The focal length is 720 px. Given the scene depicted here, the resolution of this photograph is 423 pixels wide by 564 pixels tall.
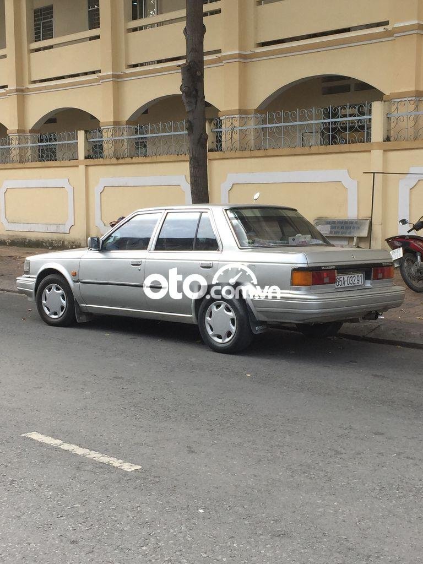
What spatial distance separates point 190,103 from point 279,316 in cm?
569

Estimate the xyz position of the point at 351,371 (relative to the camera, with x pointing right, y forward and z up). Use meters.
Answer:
(1.33, 6.87, -0.85)

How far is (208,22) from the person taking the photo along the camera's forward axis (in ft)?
55.4

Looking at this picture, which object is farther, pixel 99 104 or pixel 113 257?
pixel 99 104

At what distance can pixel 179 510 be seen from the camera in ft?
12.3

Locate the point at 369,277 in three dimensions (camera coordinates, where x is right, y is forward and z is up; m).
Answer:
(1.64, 7.50, 0.04)

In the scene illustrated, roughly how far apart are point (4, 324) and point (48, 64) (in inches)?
518

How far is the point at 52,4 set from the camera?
22484 mm

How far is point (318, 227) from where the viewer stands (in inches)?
539

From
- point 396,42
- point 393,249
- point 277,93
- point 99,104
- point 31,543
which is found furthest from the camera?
point 99,104

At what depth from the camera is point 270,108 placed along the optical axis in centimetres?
1842

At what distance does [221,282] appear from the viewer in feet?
24.5

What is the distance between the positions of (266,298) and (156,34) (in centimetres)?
1293

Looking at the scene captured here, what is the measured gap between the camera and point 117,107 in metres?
18.9

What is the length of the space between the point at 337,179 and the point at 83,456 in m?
9.98

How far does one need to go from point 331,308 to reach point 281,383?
987mm

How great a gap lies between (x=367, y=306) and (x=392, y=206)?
238 inches

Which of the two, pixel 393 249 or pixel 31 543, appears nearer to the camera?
pixel 31 543

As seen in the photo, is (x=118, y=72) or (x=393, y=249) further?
(x=118, y=72)

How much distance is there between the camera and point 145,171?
16781 mm

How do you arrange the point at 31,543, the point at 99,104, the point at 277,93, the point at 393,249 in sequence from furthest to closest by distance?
the point at 99,104 > the point at 277,93 > the point at 393,249 > the point at 31,543

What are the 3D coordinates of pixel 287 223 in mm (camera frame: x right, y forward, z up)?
(853, 8070, 656)

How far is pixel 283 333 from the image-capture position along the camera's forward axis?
29.2 ft
